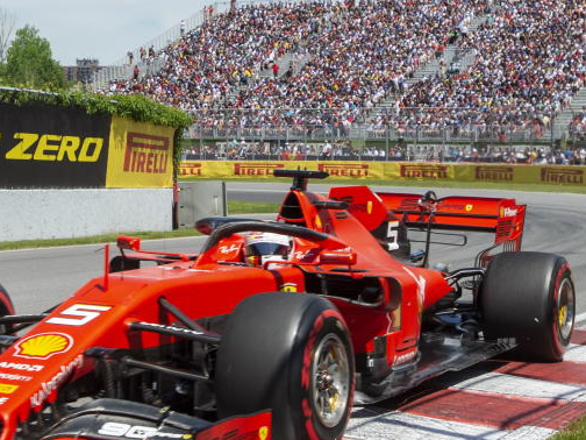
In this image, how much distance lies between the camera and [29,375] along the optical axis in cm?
475

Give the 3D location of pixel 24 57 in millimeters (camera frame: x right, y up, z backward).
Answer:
(-18977, 11481, -72676)

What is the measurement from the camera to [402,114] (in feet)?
145

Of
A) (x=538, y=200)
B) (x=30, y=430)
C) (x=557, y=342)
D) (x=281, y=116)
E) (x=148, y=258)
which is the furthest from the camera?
(x=281, y=116)

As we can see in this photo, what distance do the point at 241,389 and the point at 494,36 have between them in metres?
48.2

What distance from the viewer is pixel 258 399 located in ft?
15.5

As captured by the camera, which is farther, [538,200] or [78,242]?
[538,200]

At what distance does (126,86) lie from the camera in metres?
61.2

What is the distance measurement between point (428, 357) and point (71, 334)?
9.60 ft

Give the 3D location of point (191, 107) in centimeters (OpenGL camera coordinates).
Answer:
(-548, 603, -5544)

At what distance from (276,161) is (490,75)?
10870 mm

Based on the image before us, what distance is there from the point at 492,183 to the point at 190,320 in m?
35.0

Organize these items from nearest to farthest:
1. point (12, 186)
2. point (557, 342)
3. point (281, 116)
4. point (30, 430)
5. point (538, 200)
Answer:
point (30, 430) → point (557, 342) → point (12, 186) → point (538, 200) → point (281, 116)

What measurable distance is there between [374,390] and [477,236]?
13.9 meters

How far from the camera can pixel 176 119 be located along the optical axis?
2180 centimetres

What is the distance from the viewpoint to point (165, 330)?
5141 mm

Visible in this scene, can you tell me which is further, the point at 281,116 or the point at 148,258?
the point at 281,116

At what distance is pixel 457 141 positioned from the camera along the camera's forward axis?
40588 millimetres

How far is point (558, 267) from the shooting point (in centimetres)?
784

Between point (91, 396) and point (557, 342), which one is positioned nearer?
point (91, 396)

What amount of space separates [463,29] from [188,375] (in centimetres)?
5023

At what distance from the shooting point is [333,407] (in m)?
5.25

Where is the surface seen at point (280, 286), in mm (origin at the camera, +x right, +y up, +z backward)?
(-74, -401, -6173)
